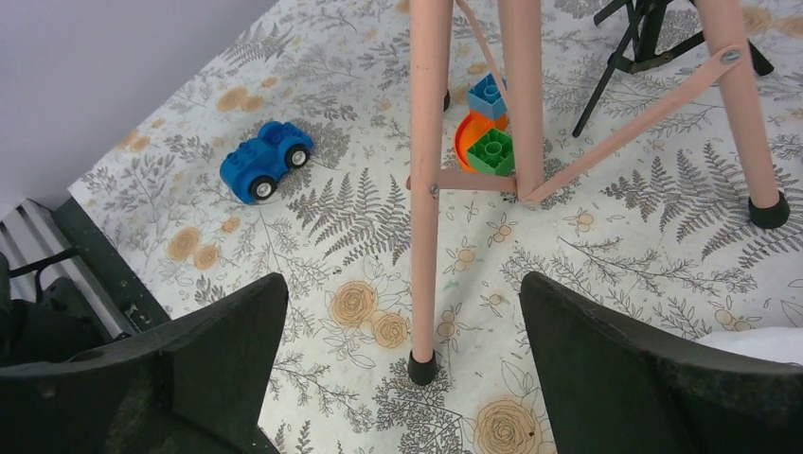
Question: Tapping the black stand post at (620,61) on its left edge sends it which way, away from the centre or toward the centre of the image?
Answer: away from the centre

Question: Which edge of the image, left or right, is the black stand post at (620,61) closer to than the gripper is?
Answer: right

